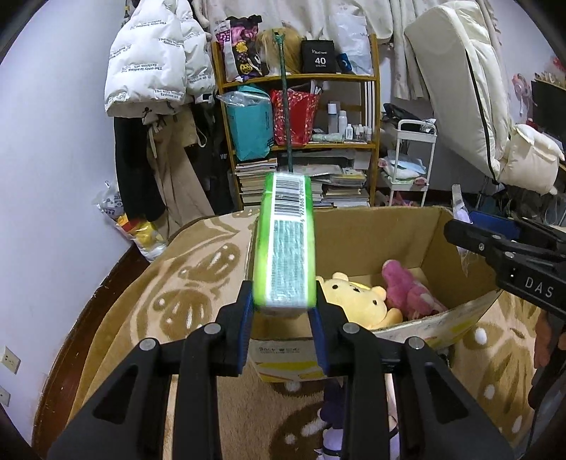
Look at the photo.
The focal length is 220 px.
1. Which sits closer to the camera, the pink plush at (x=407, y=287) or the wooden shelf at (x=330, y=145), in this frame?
pink plush
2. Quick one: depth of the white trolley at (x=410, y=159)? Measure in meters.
0.888
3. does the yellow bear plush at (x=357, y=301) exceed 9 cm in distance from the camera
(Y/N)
Y
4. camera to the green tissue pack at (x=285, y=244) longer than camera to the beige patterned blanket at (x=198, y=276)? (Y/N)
N
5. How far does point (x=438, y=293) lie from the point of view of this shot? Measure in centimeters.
23.6
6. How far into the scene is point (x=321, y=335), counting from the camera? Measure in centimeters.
7.8
